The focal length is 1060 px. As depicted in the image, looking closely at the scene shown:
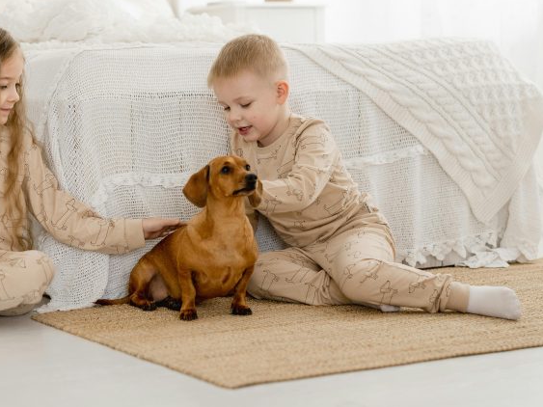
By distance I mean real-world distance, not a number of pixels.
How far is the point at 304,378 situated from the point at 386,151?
40.2 inches

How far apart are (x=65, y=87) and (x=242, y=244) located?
519 mm

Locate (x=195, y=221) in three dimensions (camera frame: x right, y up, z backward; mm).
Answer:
(-139, -33, -1925)

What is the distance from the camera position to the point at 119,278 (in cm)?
213

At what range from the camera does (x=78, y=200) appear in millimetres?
2070

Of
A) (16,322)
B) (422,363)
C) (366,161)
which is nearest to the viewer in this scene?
(422,363)

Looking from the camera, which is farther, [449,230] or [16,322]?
[449,230]

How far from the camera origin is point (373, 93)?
2445mm

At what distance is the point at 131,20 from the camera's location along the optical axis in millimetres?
2859

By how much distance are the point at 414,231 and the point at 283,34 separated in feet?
6.70

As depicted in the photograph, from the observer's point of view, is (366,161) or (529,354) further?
(366,161)

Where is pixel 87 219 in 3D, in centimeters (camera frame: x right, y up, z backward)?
(-36, -3, -204)

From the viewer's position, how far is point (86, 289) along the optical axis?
207 centimetres

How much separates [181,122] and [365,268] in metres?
0.52

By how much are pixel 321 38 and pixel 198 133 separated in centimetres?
233

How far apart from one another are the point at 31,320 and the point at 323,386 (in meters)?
0.72

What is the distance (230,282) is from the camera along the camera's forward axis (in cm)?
195

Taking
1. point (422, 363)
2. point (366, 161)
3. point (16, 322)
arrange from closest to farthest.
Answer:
point (422, 363)
point (16, 322)
point (366, 161)

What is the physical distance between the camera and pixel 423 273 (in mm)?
1998

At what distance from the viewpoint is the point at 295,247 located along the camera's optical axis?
2.21m

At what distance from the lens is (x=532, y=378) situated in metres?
1.56

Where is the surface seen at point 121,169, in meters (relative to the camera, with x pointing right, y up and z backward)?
(-0.30, 0.07, -2.12)
